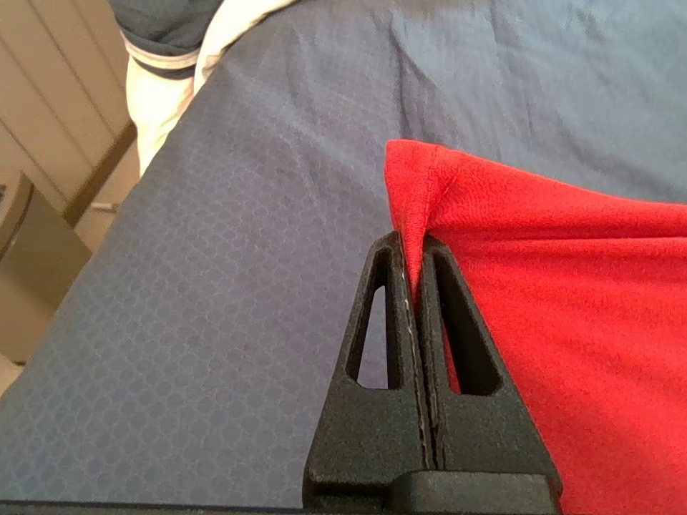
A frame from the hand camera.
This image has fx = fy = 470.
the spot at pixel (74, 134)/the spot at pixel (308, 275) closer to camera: the spot at pixel (308, 275)
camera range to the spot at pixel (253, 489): 0.157 m
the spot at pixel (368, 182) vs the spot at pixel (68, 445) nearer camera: the spot at pixel (68, 445)
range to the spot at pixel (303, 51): 0.346 m
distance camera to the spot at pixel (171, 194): 0.262 m
